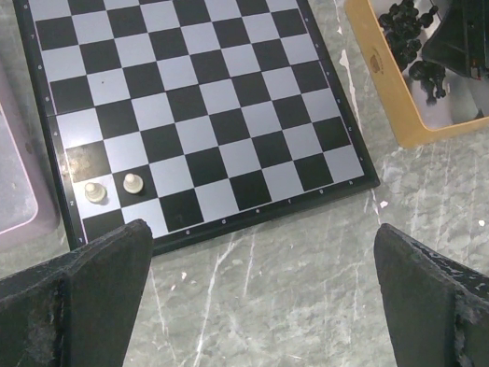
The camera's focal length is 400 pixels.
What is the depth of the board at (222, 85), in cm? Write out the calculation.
True size ≈ 27.8 cm
Endpoints: (44, 127), (330, 61)
Size in the image = sqrt((330 - 44)^2 + (127 - 61)^2) = 294 px
Distance from the camera = focal length * true size / size in the image = 400 * 27.8 / 294 = 37.8 cm
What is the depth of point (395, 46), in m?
0.446
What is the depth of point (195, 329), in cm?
34.3
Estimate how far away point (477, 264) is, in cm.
41.2
